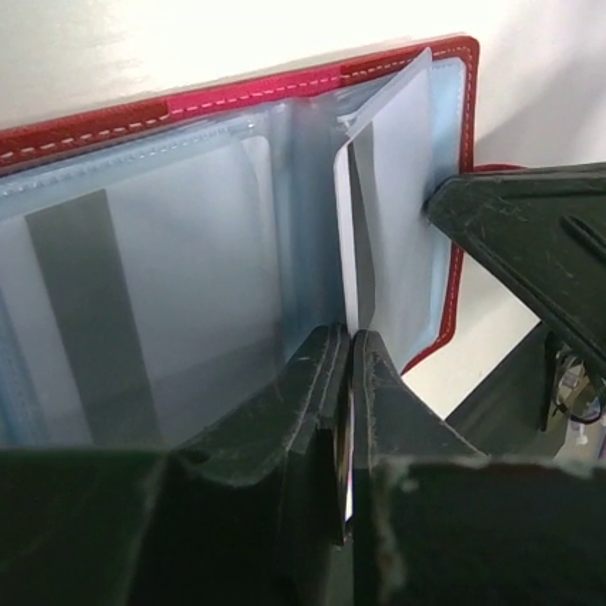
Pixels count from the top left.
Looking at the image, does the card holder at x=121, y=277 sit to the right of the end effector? no
